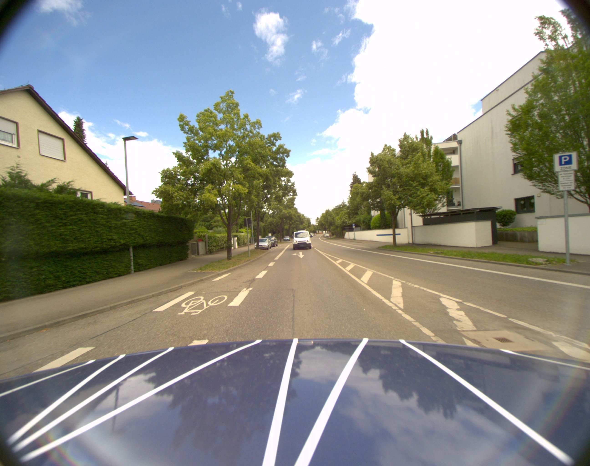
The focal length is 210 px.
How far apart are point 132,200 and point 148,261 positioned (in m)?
29.7

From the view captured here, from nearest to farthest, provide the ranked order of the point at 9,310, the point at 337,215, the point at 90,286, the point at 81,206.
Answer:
the point at 9,310
the point at 81,206
the point at 90,286
the point at 337,215

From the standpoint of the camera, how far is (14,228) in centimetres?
530

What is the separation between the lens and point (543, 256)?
30.0ft

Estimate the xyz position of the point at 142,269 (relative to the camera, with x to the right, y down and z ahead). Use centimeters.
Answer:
(-736, 164, 991)

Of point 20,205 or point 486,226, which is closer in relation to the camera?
point 20,205

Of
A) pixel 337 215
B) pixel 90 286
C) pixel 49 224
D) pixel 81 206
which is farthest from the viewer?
pixel 337 215

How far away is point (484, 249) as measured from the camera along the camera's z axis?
40.8ft

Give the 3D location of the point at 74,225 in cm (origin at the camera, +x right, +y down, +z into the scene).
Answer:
(-699, -31, 652)

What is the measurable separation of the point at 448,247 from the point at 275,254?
42.9 feet

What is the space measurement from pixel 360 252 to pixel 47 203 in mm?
16575

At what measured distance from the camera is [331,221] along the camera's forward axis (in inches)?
2273

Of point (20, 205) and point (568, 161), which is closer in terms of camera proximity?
point (20, 205)

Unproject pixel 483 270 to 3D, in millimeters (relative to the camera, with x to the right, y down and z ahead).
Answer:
(7051, 1319, 7807)

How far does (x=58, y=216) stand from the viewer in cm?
607

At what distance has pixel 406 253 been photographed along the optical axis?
1398 cm

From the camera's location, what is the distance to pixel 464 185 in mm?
19890

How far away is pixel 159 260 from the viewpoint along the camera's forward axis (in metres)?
11.3

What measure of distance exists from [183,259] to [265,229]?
32898 millimetres

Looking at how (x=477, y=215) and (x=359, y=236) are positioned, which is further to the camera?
(x=359, y=236)

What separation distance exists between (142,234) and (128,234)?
0.94 meters

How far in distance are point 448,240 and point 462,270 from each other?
29.8 feet

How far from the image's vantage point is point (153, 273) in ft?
33.0
